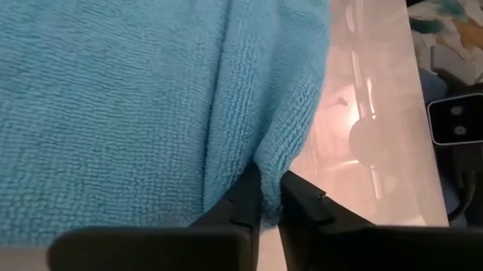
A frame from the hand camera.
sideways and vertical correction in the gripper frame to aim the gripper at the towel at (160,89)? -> 50 mm left / 37 mm up
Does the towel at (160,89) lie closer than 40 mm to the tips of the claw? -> nope
